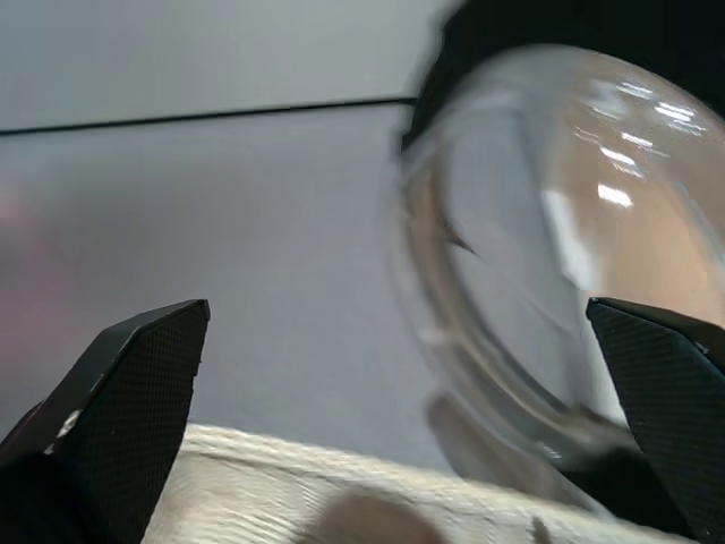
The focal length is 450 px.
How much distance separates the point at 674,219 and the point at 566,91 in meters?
0.092

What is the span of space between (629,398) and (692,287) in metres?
0.181

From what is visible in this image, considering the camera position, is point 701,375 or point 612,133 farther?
point 612,133

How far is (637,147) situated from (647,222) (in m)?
0.040

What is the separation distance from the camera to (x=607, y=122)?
0.242 metres

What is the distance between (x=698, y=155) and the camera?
0.678 ft

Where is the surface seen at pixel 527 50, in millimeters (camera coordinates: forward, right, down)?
(266, 101, -133)

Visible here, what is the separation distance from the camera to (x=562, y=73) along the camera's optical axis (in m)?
0.251

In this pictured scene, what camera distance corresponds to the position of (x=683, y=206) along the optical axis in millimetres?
221

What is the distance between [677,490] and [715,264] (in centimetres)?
18.9

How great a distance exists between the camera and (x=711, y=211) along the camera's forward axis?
208 mm

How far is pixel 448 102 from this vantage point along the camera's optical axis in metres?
0.333

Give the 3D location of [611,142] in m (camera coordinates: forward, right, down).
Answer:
(0.243, 0.139, -0.071)

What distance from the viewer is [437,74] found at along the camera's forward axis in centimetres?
33.5

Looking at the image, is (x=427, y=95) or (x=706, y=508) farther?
(x=427, y=95)

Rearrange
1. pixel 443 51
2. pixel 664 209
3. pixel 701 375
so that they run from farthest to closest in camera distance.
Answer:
pixel 443 51, pixel 664 209, pixel 701 375

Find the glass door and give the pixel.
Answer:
[544,227]

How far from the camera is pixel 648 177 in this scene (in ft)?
0.761
